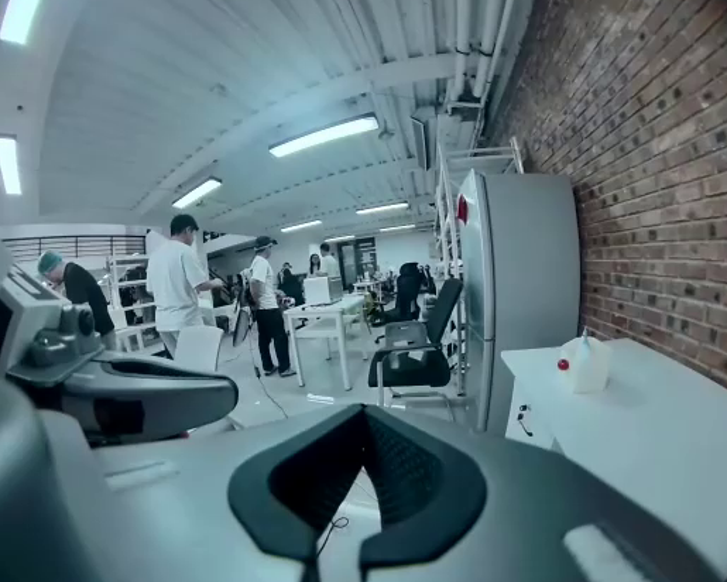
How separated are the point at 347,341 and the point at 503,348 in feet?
7.961

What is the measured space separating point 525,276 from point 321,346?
270.8cm

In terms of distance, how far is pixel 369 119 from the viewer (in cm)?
166.9

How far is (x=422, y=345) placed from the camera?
109.7 cm

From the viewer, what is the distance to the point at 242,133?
1.982 metres

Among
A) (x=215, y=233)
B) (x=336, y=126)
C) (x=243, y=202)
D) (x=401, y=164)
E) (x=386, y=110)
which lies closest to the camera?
(x=336, y=126)

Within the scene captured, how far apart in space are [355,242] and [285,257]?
5.182 feet

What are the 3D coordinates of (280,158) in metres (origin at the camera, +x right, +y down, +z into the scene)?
(-1.197, -1.914, 2.715)

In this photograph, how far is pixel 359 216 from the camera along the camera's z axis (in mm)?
4344

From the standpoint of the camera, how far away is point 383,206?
4251mm

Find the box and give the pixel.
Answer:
(587, 365)

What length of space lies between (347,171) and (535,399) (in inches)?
152.09

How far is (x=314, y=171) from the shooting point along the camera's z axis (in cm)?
329.3

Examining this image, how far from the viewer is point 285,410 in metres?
1.621

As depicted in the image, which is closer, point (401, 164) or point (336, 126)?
point (336, 126)

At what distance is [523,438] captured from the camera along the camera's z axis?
18.71 inches

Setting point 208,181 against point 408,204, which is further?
point 408,204

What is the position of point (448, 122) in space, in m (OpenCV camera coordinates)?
(0.862, -1.746, 1.798)
